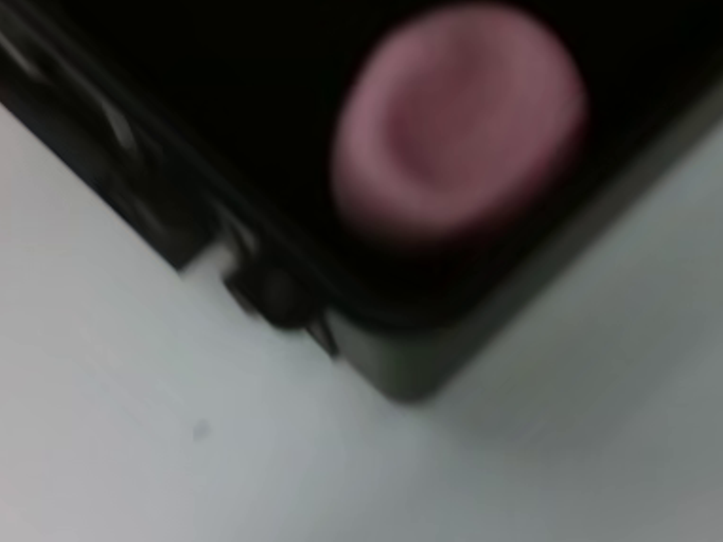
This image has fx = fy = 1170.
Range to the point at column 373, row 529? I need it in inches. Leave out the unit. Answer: 12.0
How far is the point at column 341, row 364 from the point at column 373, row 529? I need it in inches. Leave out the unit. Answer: 1.7
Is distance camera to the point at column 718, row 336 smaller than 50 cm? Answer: Yes
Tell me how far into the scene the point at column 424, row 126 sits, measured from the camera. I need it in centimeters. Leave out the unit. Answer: 28.3
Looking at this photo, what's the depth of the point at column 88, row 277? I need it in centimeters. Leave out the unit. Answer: 33.1
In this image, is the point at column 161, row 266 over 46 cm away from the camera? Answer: No
